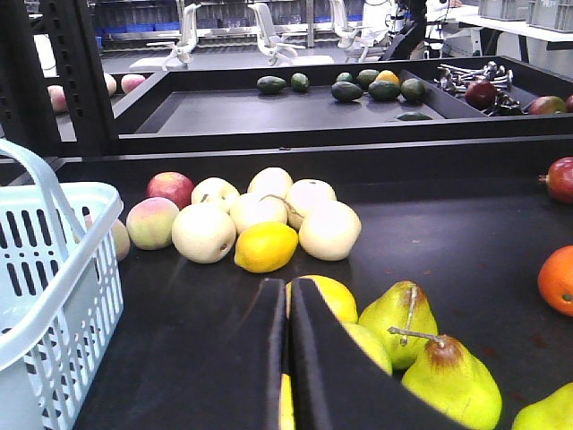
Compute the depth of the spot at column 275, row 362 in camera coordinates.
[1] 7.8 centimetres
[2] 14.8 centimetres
1
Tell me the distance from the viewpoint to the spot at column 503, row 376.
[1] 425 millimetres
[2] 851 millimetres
1
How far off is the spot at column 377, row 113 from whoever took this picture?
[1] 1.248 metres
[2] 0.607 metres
1
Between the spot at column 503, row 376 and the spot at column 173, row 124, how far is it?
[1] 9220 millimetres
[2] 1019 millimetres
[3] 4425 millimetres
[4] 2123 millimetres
2
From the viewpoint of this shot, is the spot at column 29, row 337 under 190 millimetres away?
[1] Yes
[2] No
2
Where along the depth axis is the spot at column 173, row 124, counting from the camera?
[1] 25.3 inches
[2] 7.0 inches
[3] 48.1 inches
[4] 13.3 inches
3
